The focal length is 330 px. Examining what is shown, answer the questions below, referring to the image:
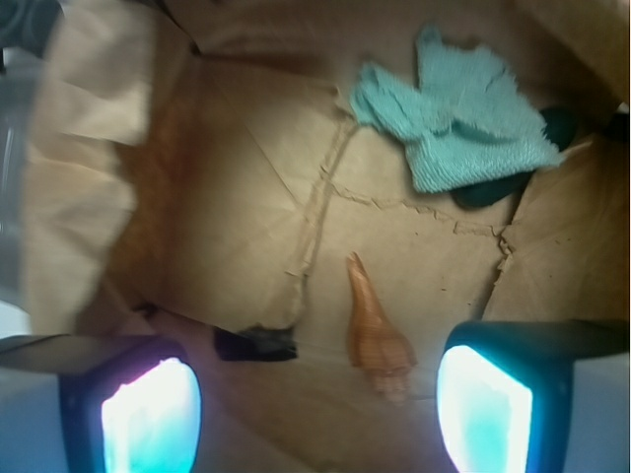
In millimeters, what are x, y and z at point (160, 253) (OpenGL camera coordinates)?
(-86, -8, -199)

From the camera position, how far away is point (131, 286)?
18.9cm

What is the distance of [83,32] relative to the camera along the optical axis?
76 millimetres

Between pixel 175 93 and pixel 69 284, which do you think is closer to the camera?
pixel 69 284

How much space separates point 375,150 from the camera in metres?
0.182

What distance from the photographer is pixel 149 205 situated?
0.625 feet

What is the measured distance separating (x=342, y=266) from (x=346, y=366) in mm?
59

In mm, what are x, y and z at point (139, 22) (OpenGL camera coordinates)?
(-40, 55, -76)

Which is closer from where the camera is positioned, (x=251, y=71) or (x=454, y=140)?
(x=454, y=140)

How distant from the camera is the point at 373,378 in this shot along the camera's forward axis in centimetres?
17.4

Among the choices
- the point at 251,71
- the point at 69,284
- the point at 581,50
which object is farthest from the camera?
the point at 251,71

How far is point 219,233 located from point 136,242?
48 millimetres

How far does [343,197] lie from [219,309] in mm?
100

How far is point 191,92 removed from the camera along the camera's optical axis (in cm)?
18.8

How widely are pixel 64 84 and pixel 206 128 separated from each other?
11.0 cm

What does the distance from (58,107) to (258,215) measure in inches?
4.56

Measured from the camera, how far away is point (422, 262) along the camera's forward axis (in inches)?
7.32

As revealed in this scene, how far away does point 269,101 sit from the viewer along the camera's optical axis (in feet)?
0.601

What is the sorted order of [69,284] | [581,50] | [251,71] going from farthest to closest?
[251,71], [581,50], [69,284]

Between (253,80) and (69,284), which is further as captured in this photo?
(253,80)

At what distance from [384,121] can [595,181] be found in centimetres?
12.2

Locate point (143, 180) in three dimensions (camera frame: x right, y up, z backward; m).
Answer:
(-0.090, 0.035, -0.185)

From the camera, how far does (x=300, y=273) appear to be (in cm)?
19.1
